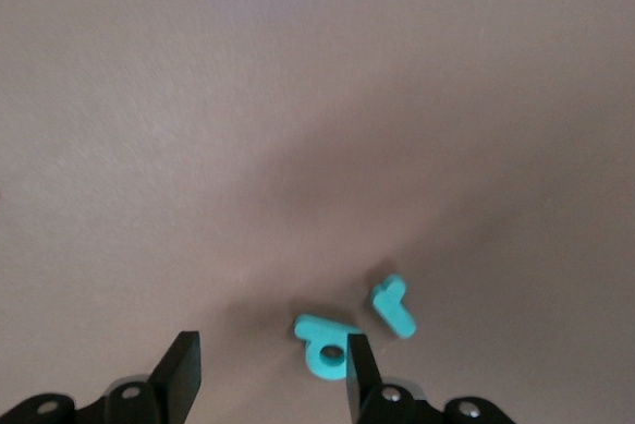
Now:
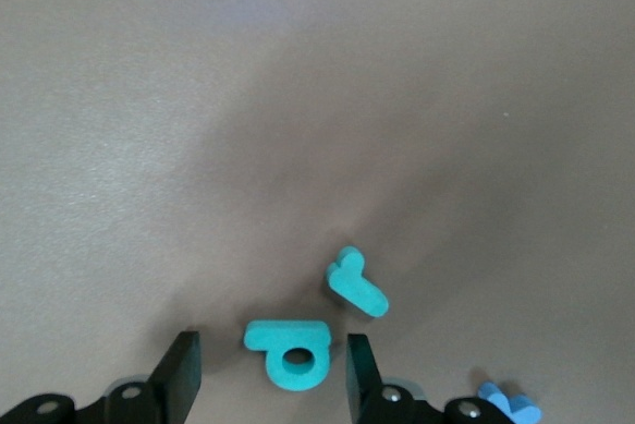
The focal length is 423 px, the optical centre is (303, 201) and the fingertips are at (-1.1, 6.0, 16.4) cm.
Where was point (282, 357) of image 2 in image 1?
[321, 350]
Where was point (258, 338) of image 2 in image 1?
[306, 330]
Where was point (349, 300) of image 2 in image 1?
[384, 318]
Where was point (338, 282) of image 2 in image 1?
[380, 302]
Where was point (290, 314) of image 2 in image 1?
[334, 316]
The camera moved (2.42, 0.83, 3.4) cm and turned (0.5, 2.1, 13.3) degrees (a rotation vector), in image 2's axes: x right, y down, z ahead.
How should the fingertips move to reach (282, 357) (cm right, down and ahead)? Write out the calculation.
Same point in image 1: (321, 350)
Lens distortion: small
Without the rotation = (321, 350) rotated by (-0.5, -2.1, -13.3) degrees = (340, 347)
Shift in x = 340 - 282 = 58 px
Pixels from centre = 340 - 303 = 37 px
Depth = (focal length * move right - pixels from centre * move ahead) / shift = (423 * 2.42 - 37 * 3.4) / 58 = (1023.66 - 125.8) / 58 = 897.86 / 58 = 15.5 cm
Right of the camera = (x - centre x) * depth / focal length = (282 - 303) * 15.5 / 423 = -0.8 cm
Down from the camera = (y - centre y) * depth / focal length = (357 - 201) * 15.5 / 423 = 5.7 cm
From the fingertips = (right, down, depth) - fingertips = (-0.8, 5.7, 15.5) - (-1.1, 6.0, 16.4) = (0.3, -0.3, -0.9) cm
Between the fingers? yes
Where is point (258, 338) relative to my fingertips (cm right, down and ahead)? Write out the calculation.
Same point in image 1: (306, 330)
Lens distortion: small
Without the rotation = (306, 330) rotated by (-0.5, -2.1, -13.3) degrees = (321, 332)
Shift in x = 321 - 258 = 63 px
Pixels from centre = 321 - 303 = 18 px
Depth = (focal length * move right - pixels from centre * move ahead) / shift = (423 * 2.42 - 18 * 3.4) / 63 = (1023.66 - 61.2) / 63 = 962.46 / 63 = 15.3 cm
Right of the camera = (x - centre x) * depth / focal length = (258 - 303) * 15.3 / 423 = -1.6 cm
Down from the camera = (y - centre y) * depth / focal length = (338 - 201) * 15.3 / 423 = 5.0 cm
From the fingertips = (right, down, depth) - fingertips = (-1.6, 5.0, 15.3) - (-1.1, 6.0, 16.4) = (-0.5, -1.0, -1.1) cm
Between the fingers? maybe
